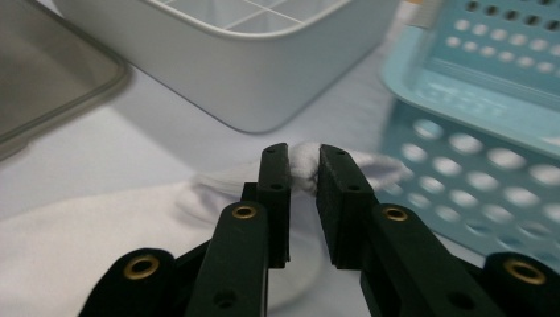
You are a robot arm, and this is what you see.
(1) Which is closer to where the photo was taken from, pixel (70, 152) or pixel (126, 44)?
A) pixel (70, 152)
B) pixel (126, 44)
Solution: A
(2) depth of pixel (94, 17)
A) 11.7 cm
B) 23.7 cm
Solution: B
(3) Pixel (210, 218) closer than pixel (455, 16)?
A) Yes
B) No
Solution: A
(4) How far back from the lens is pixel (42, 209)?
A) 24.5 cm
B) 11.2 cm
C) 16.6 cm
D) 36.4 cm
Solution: C
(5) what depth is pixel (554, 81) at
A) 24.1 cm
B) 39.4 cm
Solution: A
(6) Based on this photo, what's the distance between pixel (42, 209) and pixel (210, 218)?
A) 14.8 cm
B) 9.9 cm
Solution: B
